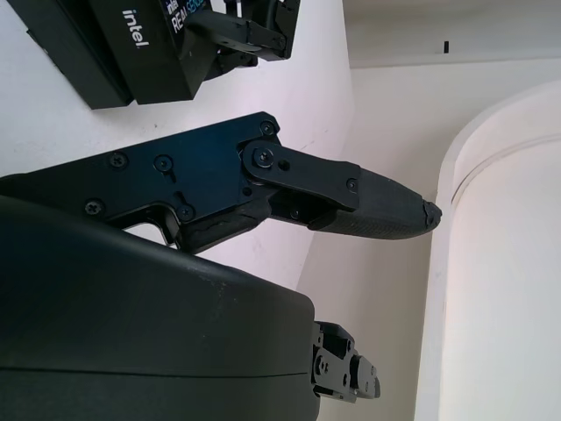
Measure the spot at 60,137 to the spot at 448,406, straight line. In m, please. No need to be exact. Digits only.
0.73
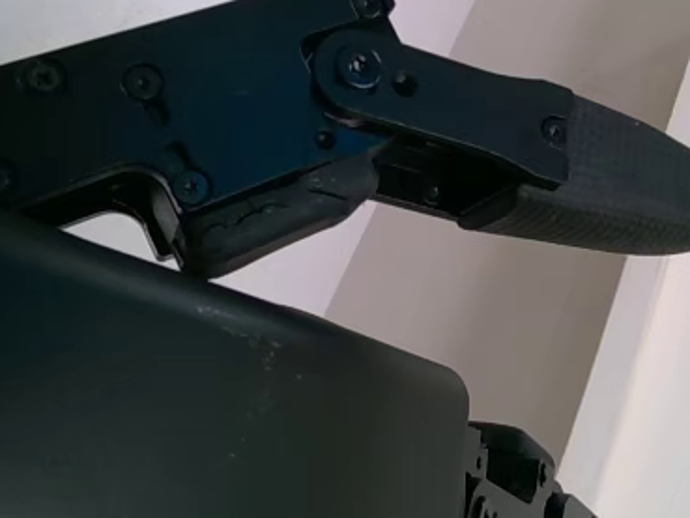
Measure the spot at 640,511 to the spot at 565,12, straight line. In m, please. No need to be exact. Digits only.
0.60
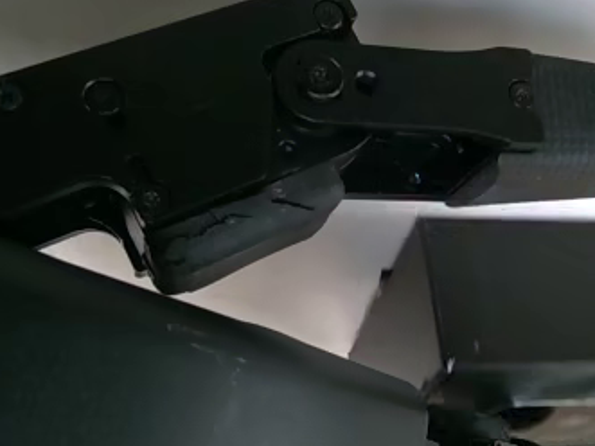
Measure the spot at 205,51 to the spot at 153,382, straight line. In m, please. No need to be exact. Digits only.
0.04
